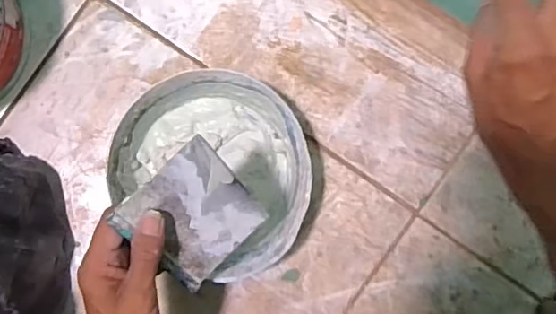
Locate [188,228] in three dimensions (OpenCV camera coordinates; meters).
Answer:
(-0.072, 0.055, 0.438)

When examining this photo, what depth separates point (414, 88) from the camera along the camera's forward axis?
23.96 inches

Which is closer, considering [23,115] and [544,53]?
[544,53]

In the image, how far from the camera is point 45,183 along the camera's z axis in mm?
536

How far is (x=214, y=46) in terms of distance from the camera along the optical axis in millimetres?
592

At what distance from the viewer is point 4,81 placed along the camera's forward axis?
0.552m

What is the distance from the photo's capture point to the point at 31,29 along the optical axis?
1.879 feet

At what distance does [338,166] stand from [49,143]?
0.303 m

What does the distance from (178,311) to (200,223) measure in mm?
169

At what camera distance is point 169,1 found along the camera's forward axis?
590mm

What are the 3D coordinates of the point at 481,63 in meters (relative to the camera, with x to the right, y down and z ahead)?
(0.129, -0.063, 0.409)

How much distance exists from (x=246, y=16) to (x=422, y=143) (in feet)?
0.711

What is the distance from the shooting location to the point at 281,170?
1.913 ft

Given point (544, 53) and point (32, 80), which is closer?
point (544, 53)

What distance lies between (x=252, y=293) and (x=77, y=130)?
0.812ft

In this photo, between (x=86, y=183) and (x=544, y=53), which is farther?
(x=86, y=183)

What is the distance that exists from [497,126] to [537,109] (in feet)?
0.093

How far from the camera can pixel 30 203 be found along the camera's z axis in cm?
52.0

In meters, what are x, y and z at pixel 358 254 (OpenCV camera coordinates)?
(0.073, 0.095, 0.597)

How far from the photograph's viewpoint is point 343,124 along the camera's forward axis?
602 millimetres

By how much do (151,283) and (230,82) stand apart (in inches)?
8.64
